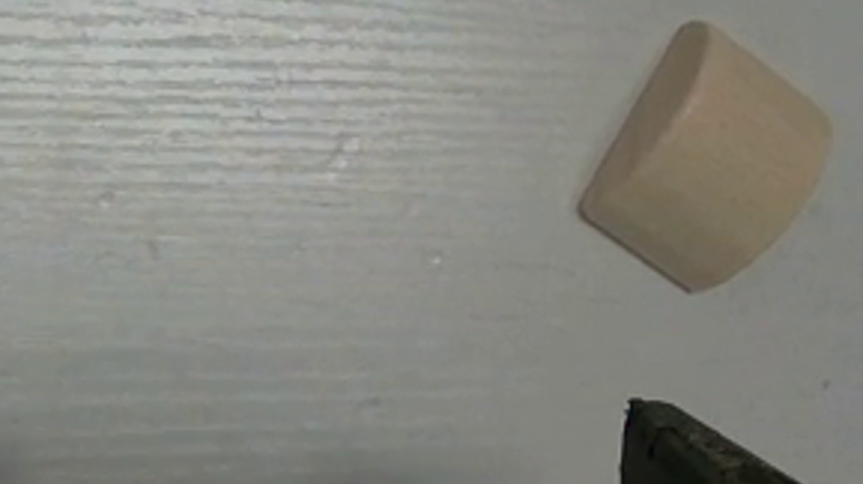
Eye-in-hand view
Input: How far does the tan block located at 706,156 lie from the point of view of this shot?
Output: approximately 204 mm
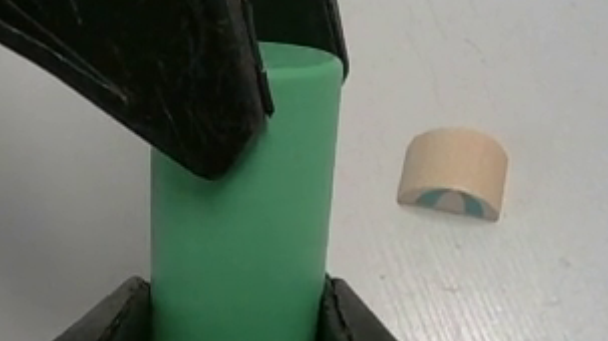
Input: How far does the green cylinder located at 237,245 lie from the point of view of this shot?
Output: approximately 122 mm
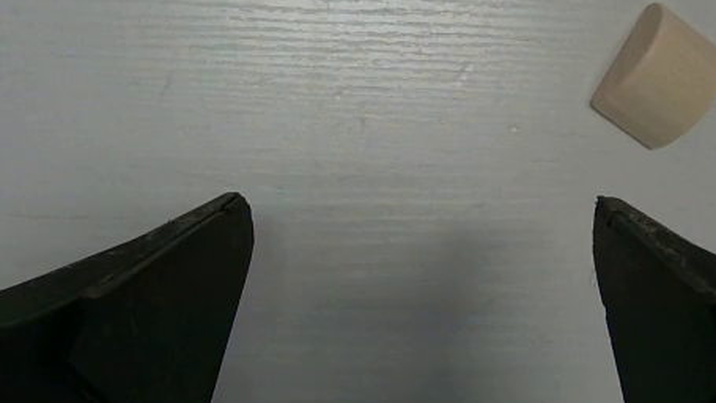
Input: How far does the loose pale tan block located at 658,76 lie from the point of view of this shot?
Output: approximately 199 mm
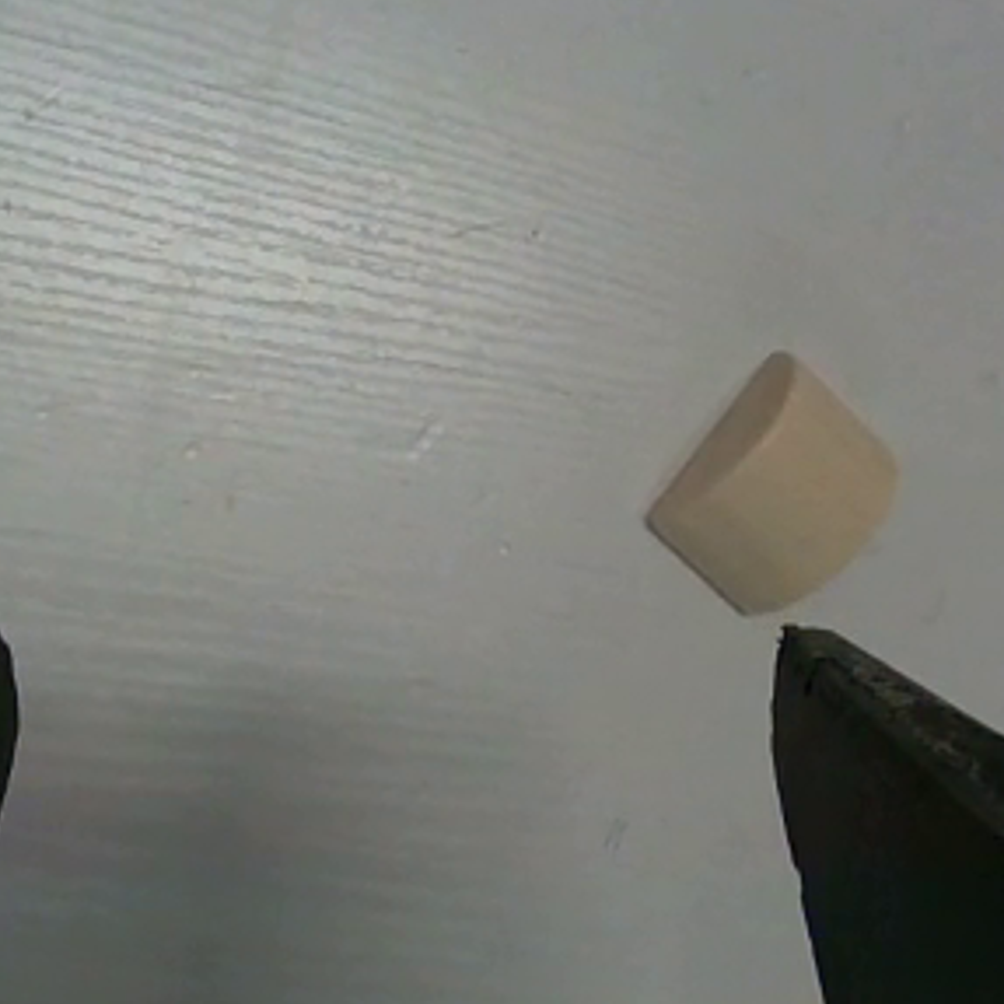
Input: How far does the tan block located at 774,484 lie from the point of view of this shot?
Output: approximately 248 mm
